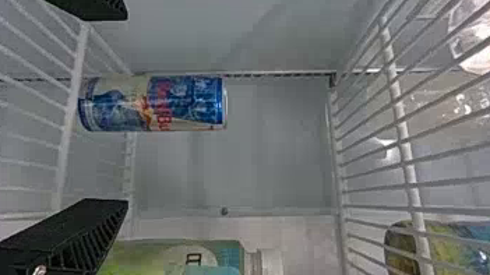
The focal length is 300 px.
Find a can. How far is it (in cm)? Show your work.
Position in the image: (138, 103)
Edge pixels: (78, 103), (225, 103)
Size in pixels = 225 − 78 = 147 px
Physical size ≈ 13.1 cm
Depth = focal length × physical size ÷ size in pixels = 300 × 13.1 ÷ 147 = 26.7 cm
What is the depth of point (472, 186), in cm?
42.5
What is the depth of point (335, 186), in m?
0.397
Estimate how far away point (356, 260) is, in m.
0.354
